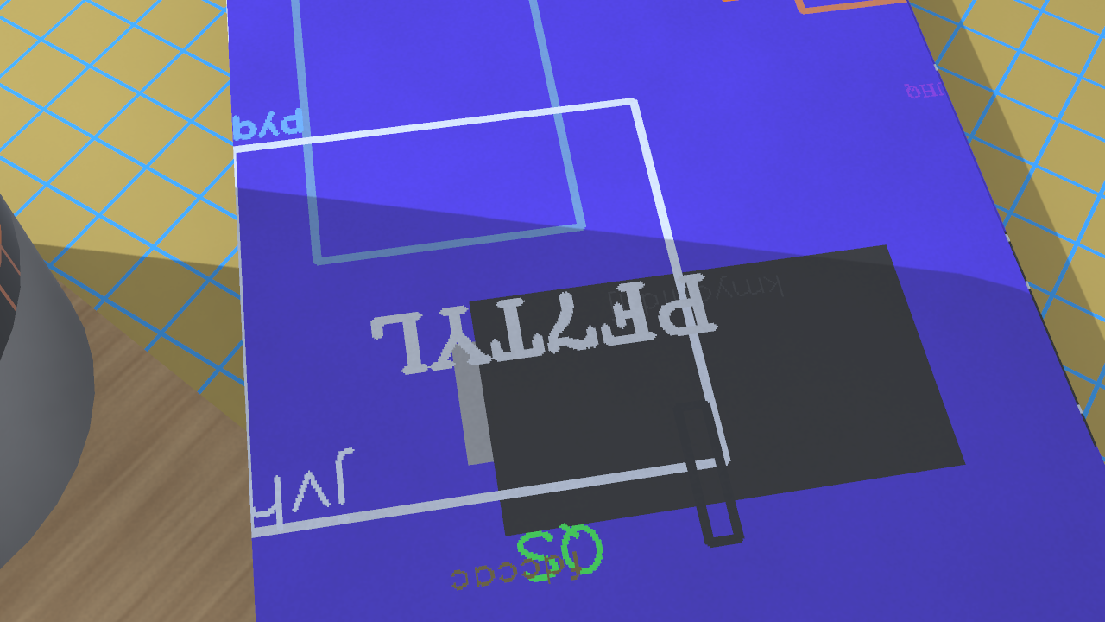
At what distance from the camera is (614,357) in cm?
20.9

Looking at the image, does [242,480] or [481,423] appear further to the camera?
[242,480]

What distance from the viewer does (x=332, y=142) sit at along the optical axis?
23.1 cm

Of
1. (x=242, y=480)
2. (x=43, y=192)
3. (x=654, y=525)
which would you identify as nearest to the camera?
(x=654, y=525)

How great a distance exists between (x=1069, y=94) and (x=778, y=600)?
15.5 centimetres

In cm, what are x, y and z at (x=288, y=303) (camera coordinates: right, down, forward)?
(-4.6, -0.1, 21.3)

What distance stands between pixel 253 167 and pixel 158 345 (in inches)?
1.69

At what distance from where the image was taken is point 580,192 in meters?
0.226

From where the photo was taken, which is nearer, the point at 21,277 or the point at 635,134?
the point at 21,277

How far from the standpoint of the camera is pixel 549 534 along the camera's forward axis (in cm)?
19.3

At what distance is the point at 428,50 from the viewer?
0.243 metres

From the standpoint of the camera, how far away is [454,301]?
21.4 cm

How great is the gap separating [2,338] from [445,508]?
76 mm

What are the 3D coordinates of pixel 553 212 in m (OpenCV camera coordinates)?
(0.000, -0.018, 0.224)

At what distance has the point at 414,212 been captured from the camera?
0.733 ft

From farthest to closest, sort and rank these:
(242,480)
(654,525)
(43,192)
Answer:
(43,192) > (242,480) > (654,525)

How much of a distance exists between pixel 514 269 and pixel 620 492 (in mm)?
46

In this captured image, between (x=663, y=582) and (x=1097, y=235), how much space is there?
134 millimetres

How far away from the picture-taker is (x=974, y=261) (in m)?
0.220

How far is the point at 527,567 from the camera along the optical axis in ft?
0.624

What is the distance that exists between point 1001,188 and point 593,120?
0.313 feet

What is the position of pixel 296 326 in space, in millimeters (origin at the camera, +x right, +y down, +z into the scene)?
(-44, 3, 211)

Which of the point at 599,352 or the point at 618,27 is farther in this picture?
the point at 618,27
